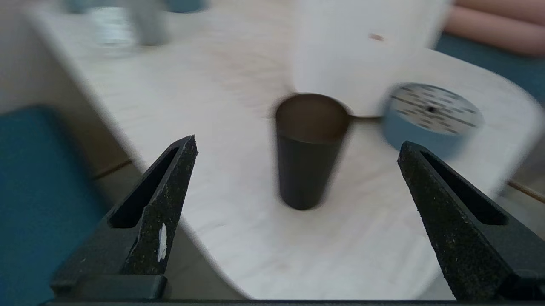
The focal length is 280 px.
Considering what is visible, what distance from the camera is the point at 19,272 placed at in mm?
568

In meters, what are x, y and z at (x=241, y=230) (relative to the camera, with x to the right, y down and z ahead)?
(-0.036, 0.083, 0.310)

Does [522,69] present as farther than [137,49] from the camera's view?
Yes

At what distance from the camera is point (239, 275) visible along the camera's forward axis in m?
0.274

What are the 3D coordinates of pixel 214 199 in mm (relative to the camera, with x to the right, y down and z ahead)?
(-73, 53, 341)

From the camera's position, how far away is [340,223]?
321 millimetres

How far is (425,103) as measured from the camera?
1.354ft

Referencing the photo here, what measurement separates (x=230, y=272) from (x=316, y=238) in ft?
0.324

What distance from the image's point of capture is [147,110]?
0.472m

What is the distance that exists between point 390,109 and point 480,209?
1.132 ft

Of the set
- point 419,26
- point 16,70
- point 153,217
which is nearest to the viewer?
point 153,217

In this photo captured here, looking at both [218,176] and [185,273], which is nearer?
[218,176]

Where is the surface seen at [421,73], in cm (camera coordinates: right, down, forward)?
(31.9, -18.0, 59.5)

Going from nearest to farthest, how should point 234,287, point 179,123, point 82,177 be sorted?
point 234,287
point 179,123
point 82,177

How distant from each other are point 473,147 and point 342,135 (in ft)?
0.985

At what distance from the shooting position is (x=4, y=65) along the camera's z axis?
3.038 ft

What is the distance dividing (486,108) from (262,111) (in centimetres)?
41.8

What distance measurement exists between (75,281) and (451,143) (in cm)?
42.7

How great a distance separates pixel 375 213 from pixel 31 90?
126.7 cm

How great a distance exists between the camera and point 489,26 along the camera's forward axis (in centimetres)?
100.7

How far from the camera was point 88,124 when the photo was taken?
121.0 centimetres

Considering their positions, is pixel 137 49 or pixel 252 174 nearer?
pixel 252 174

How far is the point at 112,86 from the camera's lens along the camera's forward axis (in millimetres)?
528
